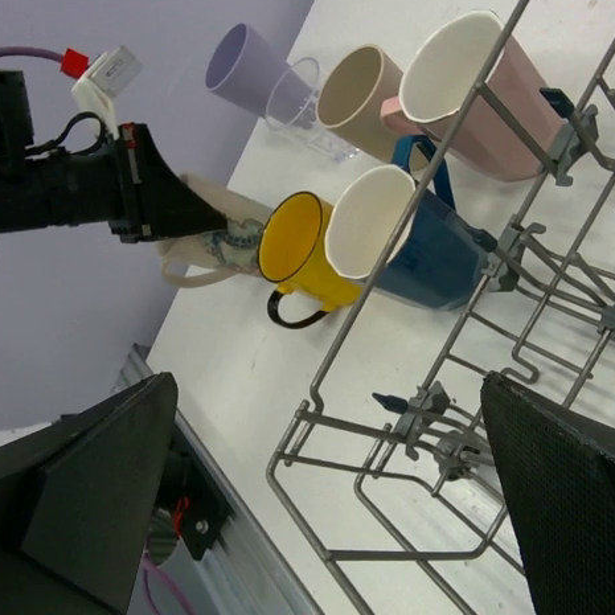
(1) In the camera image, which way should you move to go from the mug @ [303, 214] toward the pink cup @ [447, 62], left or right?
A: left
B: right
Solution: B: right
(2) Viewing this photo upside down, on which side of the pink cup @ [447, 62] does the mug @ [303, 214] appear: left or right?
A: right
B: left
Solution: A: right
